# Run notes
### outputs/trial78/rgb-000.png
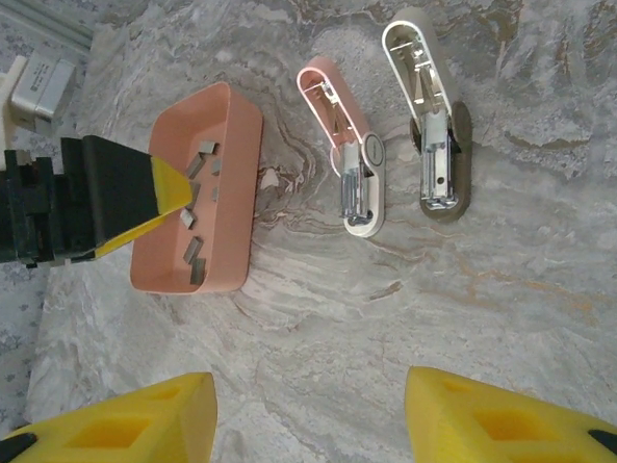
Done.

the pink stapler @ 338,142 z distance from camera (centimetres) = 26.9
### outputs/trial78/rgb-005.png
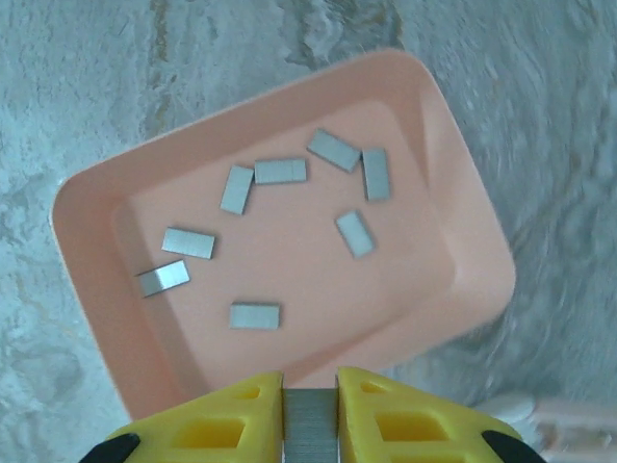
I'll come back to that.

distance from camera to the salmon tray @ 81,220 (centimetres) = 18.8
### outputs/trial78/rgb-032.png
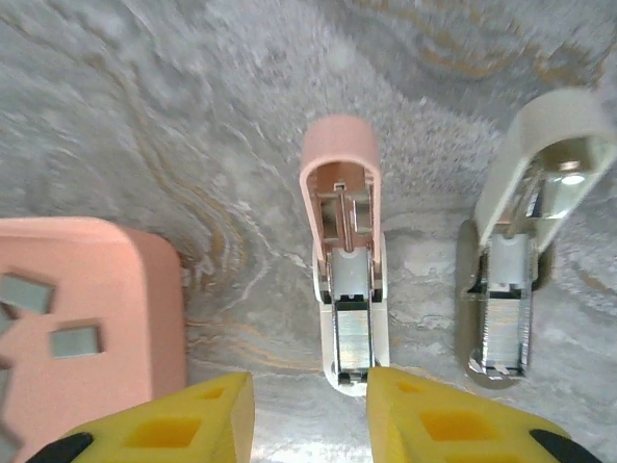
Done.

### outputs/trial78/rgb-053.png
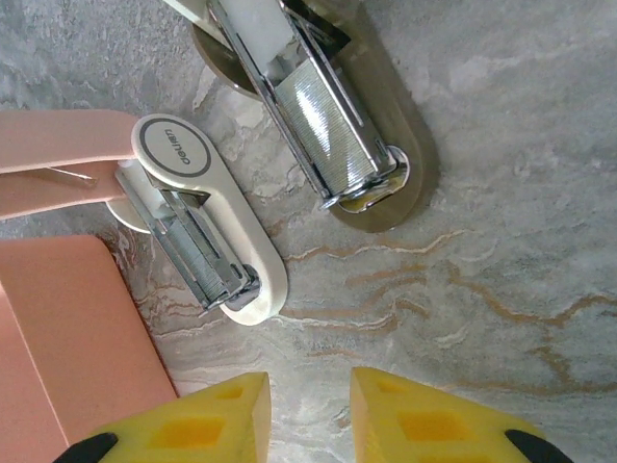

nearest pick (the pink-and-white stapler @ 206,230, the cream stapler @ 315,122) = cream stapler
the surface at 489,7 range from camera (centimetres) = 7.6
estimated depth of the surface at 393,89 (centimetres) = 8.4
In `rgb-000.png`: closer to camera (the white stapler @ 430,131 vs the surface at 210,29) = white stapler @ 430,131
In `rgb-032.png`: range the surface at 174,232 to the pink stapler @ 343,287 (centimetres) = 8.2
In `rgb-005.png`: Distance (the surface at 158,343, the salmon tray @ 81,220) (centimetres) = 7.4
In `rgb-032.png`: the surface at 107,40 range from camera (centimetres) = 18.7
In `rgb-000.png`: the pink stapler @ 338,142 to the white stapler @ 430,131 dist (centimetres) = 6.3
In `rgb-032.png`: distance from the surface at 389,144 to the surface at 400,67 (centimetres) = 3.2
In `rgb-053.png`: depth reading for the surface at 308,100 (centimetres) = 8.2
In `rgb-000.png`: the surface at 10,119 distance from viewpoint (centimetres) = 23.8
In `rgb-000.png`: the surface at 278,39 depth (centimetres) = 37.9
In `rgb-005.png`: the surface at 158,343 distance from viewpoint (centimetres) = 21.1
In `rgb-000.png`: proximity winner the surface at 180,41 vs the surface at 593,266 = surface at 593,266
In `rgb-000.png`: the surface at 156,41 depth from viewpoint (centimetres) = 56.5
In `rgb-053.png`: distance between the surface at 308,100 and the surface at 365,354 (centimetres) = 6.7
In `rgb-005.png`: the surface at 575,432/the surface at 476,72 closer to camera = surface at 575,432
